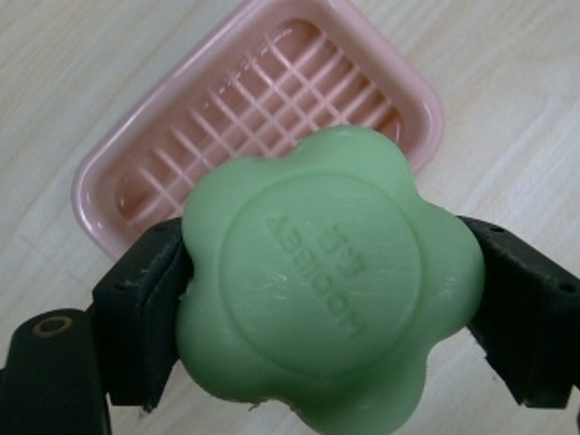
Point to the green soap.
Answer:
(330, 290)

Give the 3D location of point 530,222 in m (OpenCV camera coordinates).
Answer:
(0.104, 0.002, 0.170)

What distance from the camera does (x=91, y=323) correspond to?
0.214ft

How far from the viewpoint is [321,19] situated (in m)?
0.14

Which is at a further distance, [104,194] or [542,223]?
[542,223]

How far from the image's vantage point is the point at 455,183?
0.555 feet

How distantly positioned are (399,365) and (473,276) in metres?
0.02

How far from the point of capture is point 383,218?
72mm

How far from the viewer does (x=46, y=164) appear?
165 millimetres

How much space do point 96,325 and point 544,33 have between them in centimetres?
20.1

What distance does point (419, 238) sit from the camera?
73 millimetres

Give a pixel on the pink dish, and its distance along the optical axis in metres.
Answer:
(267, 100), 0.157 metres

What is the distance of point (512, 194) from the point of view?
0.17m

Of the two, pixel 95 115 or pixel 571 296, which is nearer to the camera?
pixel 571 296

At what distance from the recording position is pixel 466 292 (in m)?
0.08

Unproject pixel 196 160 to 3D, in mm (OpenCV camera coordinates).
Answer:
(-36, -22, 152)

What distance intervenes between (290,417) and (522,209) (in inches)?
5.33

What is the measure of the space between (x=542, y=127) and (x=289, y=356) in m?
0.16

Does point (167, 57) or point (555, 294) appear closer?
point (555, 294)
